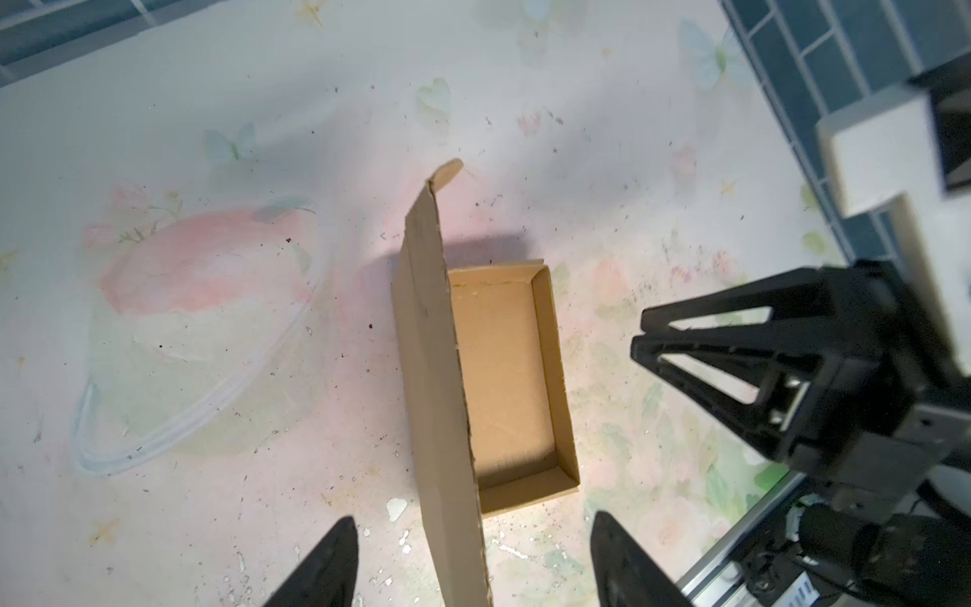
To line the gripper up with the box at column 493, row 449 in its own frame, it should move 25 mm right and 168 mm down.
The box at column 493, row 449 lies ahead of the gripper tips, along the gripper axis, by 197 mm.
